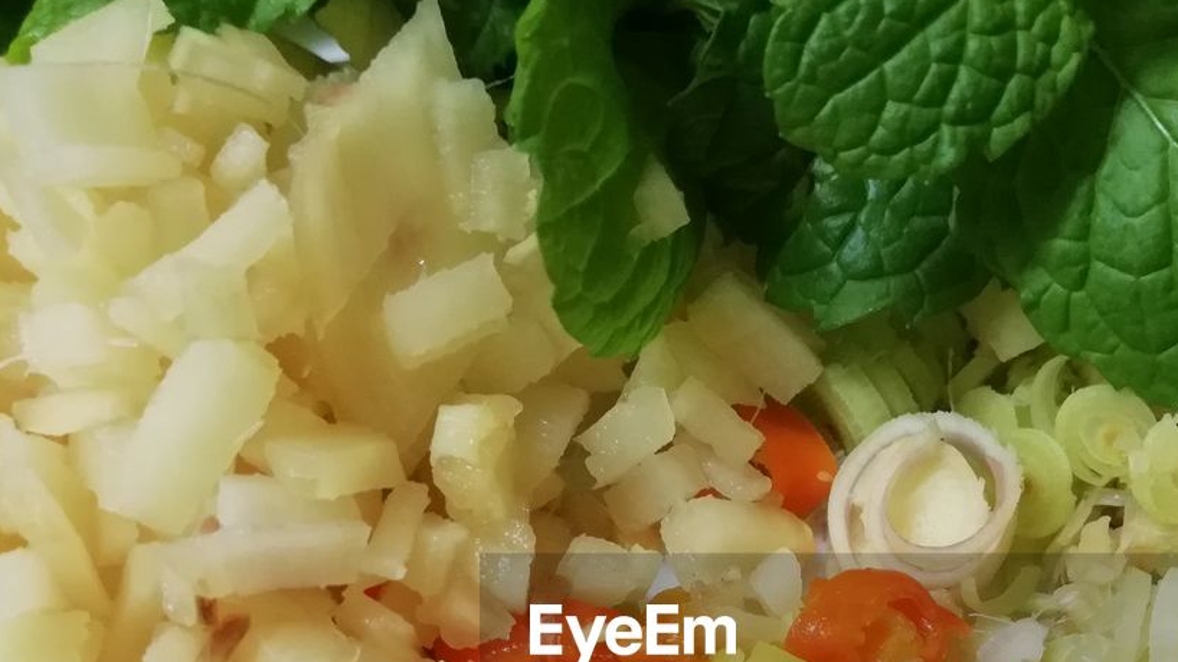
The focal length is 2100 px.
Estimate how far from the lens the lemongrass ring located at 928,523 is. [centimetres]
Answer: 12.9 centimetres
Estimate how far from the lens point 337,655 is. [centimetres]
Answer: 11.9 centimetres
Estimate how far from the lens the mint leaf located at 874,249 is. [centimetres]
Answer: 12.9 centimetres
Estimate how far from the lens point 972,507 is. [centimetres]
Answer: 12.8 centimetres
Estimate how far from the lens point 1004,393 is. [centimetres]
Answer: 13.5 centimetres
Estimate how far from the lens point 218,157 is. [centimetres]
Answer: 12.0 centimetres
